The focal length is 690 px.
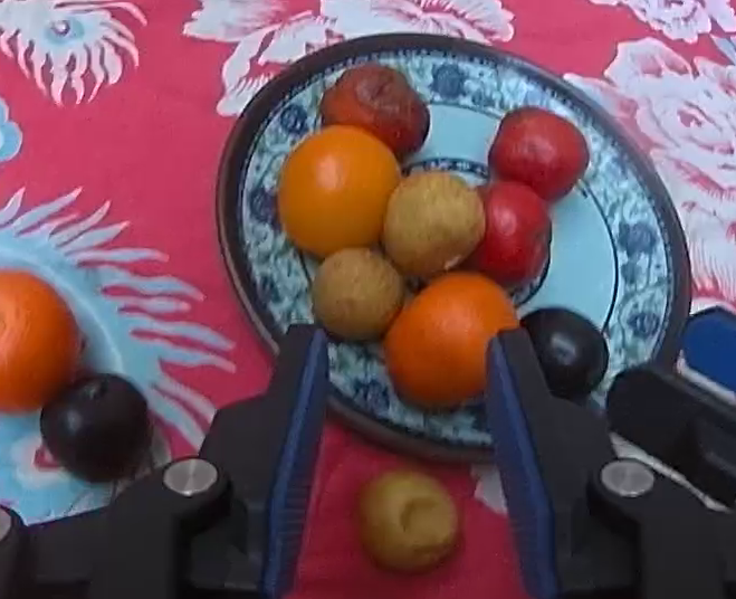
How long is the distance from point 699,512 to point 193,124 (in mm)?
185

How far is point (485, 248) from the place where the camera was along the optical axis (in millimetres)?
179

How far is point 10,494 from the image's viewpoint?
14.6cm

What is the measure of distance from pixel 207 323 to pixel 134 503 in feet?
0.338

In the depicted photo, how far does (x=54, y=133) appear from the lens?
0.194m

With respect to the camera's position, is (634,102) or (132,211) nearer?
(132,211)

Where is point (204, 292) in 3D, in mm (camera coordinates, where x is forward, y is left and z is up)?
(183, 44, 1)

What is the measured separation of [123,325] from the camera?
174 millimetres

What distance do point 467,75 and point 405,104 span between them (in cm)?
5.4

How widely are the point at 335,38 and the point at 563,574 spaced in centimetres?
21.5

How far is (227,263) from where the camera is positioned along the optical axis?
0.561 ft

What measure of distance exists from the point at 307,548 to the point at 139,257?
9.0 cm

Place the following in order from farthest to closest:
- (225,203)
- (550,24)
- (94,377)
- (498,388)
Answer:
1. (550,24)
2. (225,203)
3. (94,377)
4. (498,388)

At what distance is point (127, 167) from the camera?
0.643 ft

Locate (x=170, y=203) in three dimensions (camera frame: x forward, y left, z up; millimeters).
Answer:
(194, 58, 27)

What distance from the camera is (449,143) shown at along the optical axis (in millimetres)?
223

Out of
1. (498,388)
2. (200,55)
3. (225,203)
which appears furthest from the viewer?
(200,55)

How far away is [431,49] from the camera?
0.229m

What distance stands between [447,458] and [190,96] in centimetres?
14.0

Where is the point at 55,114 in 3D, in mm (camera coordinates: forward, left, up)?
(198, 101, 56)

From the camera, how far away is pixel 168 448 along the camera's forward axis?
0.163 metres

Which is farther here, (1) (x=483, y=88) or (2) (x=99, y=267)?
(1) (x=483, y=88)

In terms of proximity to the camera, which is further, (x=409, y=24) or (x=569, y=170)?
(x=409, y=24)
